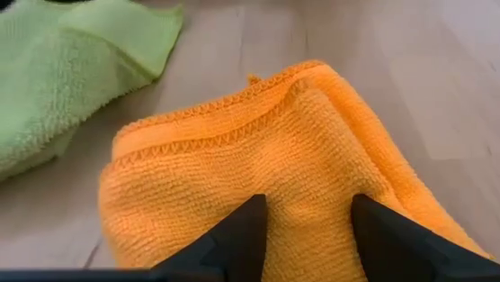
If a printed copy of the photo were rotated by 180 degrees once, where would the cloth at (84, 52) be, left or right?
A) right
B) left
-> A) right
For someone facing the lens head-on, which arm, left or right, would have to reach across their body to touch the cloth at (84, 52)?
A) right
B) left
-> B) left
